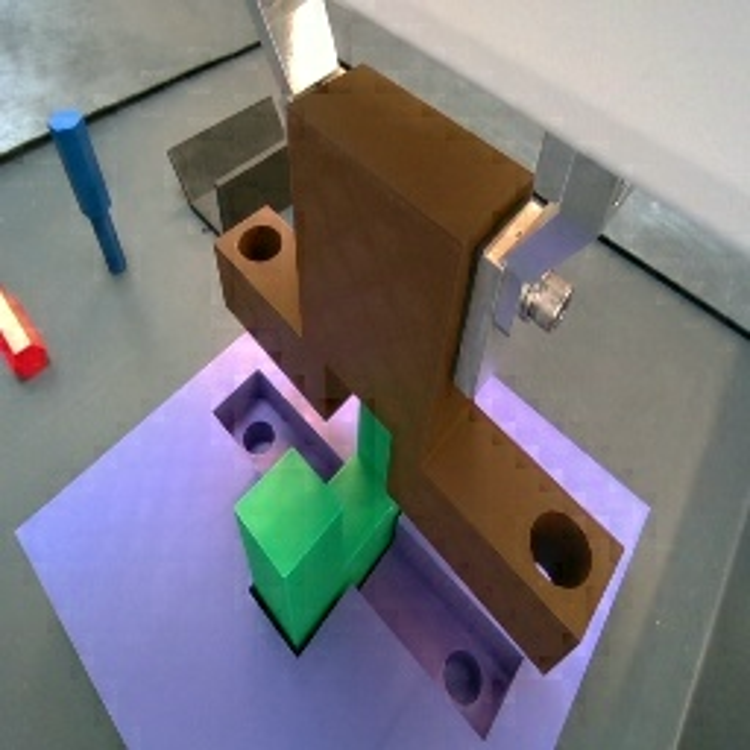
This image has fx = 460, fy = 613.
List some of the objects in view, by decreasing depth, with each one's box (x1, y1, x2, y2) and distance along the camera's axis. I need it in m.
- dark gray block: [167, 97, 290, 234], 0.450 m
- blue peg: [47, 111, 126, 275], 0.310 m
- green block: [328, 457, 398, 586], 0.223 m
- green block: [357, 404, 393, 480], 0.215 m
- purple base plate: [18, 337, 647, 750], 0.215 m
- green block: [234, 451, 346, 647], 0.168 m

